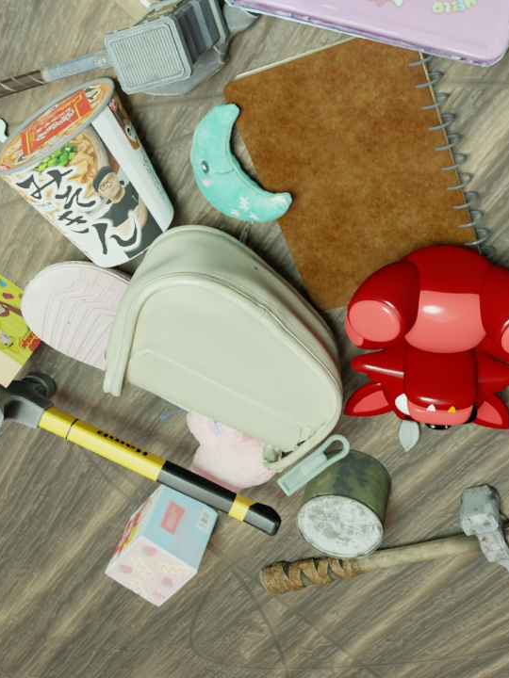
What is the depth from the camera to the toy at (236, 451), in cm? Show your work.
Edge pixels: (191, 433), (276, 473)
True size across the view ≈ 10.0 cm
Apparent size = √((276 − 191)² + (473 − 433)²) = 94 px
Focal length ≈ 860 px
Depth = focal length × true size / apparent size = 860 × 10.0 / 94 = 91.5 cm
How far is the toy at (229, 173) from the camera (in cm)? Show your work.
Edge pixels: (209, 110), (275, 220)
True size across the view ≈ 10.8 cm
Apparent size = √((275 − 209)² + (220 − 110)²) = 128 px
Depth = focal length × true size / apparent size = 860 × 10.8 / 128 = 72.6 cm
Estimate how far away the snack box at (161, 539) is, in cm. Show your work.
Edge pixels: (188, 496), (139, 596)
True size across the view ≈ 12.9 cm
Apparent size = √((188 − 139)² + (596 − 496)²) = 111 px
Depth = focal length × true size / apparent size = 860 × 12.9 / 111 = 99.9 cm
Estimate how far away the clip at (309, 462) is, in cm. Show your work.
Edge pixels: (280, 488), (347, 438)
True size across the view ≈ 7.7 cm
Apparent size = √((347 − 280)² + (488 − 438)²) = 84 px
Depth = focal length × true size / apparent size = 860 × 7.7 / 84 = 78.8 cm
